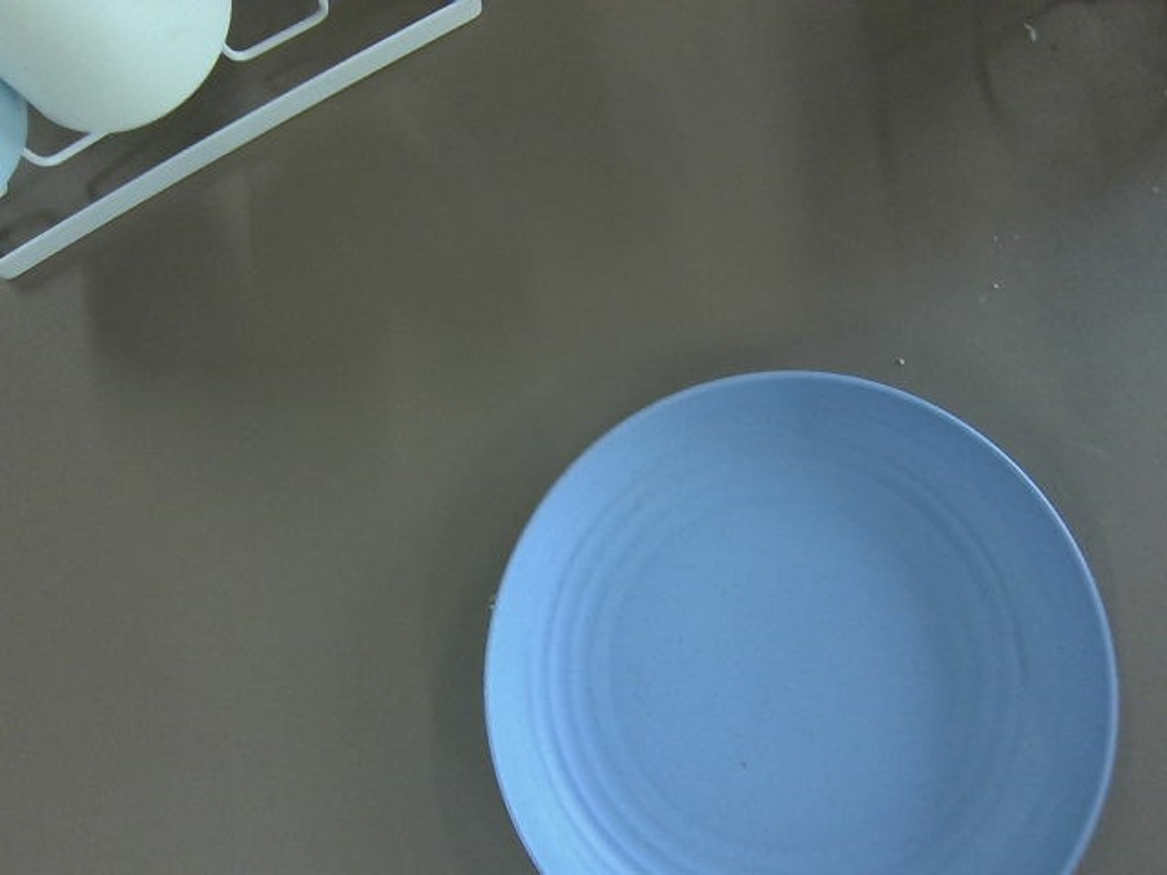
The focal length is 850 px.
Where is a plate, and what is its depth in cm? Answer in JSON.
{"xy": [799, 637], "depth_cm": 32.9}
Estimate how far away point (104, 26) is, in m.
0.234
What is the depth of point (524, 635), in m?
0.319
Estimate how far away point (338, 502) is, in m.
0.340
